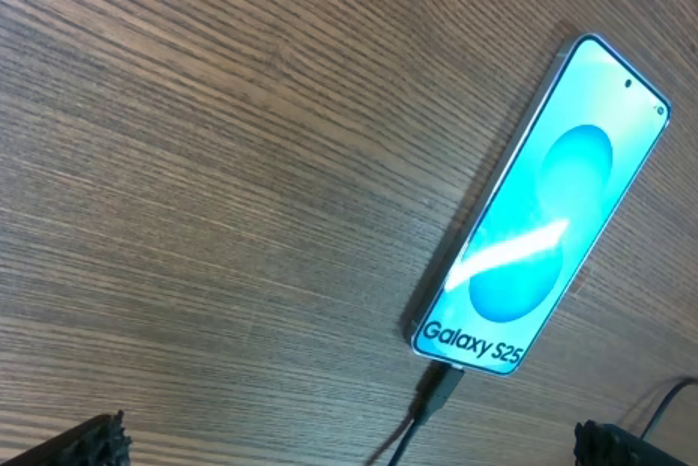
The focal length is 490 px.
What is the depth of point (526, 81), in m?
0.19
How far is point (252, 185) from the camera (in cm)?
16.4
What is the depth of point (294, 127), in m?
0.16
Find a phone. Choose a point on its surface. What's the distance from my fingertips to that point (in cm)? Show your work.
Where the fingertips would meet: pixel (358, 444), depth ≈ 9.5 cm
Phone: pixel (593, 125), depth ≈ 20.2 cm
Ahead = object depth - fingertip depth = 20.2 - 9.5 = 10.7 cm
Right of the fingertips ≈ 9.7 cm
Down from the fingertips ≈ -9.5 cm
Distance = sqrt(ahead^2 + right^2 + down^2) = sqrt(10.7^2 + 9.7^2 + (-9.5)^2) = 17.3 cm
